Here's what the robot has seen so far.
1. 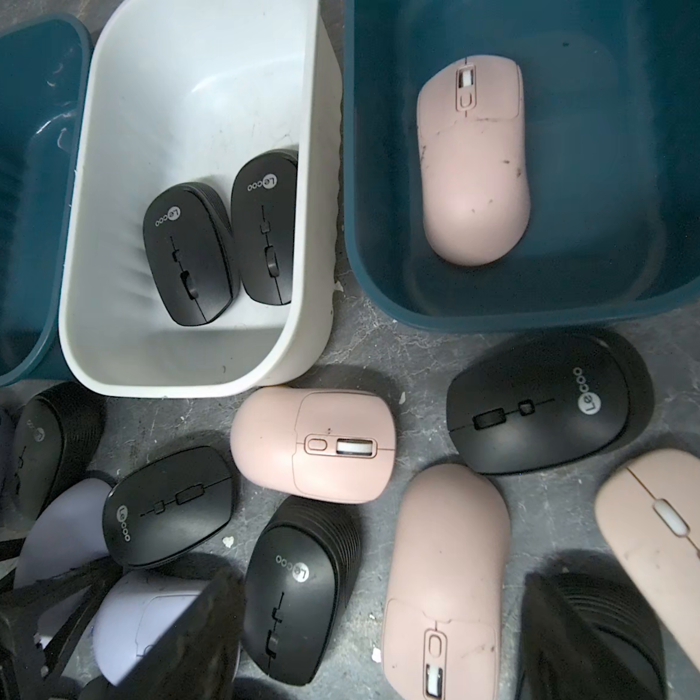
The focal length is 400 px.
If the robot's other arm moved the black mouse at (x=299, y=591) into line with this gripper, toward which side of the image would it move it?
Right.
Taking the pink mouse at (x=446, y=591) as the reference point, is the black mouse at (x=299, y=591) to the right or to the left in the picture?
Left.
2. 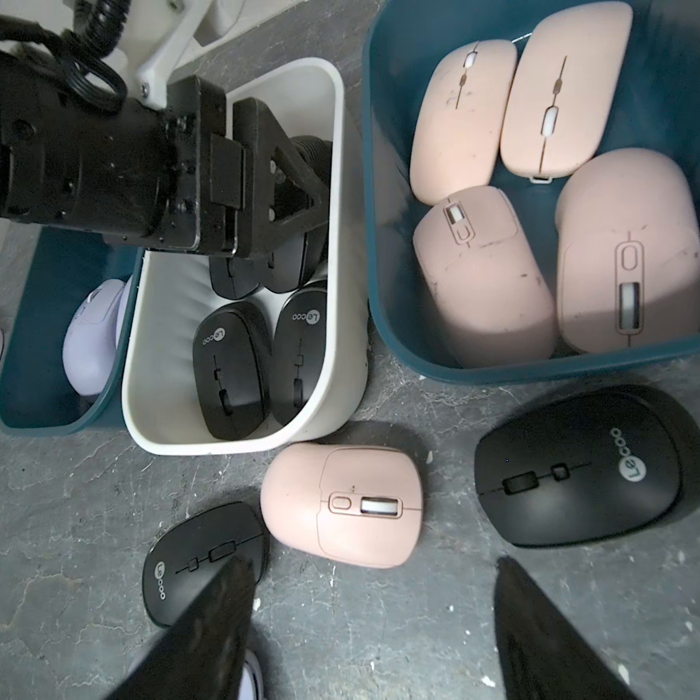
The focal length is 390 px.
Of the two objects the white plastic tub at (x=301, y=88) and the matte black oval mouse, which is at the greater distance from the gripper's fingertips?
The white plastic tub.
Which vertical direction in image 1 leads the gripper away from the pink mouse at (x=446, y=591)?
Up.
